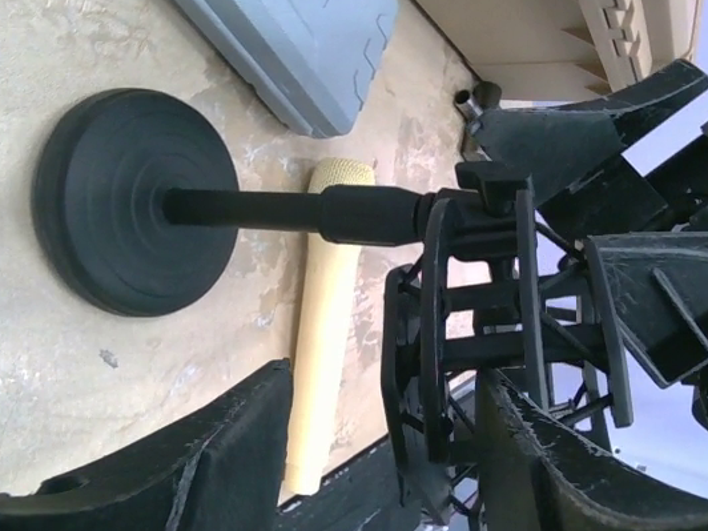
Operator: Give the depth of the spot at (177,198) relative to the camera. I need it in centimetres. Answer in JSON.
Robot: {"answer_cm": 28.2}
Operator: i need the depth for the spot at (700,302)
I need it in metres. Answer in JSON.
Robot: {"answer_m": 0.196}
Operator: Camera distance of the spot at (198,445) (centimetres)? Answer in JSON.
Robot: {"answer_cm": 9.0}
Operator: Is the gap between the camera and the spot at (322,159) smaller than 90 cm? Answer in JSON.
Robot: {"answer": true}
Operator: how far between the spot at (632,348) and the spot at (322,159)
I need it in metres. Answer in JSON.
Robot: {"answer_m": 0.245}
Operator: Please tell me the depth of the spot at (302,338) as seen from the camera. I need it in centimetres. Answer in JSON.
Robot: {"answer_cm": 39.6}
